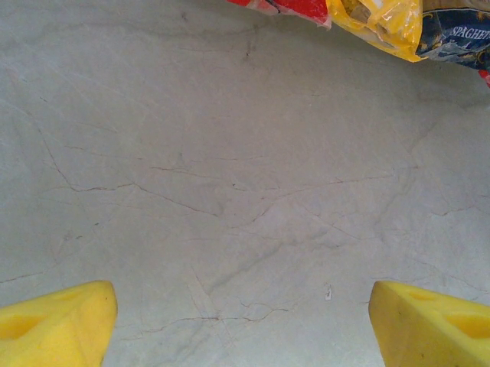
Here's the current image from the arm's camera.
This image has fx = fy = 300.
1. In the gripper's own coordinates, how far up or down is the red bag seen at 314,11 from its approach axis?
Move the gripper 8.7 cm up.
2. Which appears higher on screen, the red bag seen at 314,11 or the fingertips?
The red bag seen at 314,11 is higher in the photo.
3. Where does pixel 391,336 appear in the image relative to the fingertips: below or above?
Pixel 391,336 appears below the fingertips in the image.
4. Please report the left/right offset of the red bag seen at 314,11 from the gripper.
Looks like 4.2 cm right.
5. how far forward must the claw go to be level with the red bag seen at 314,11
Close to 12.8 cm.
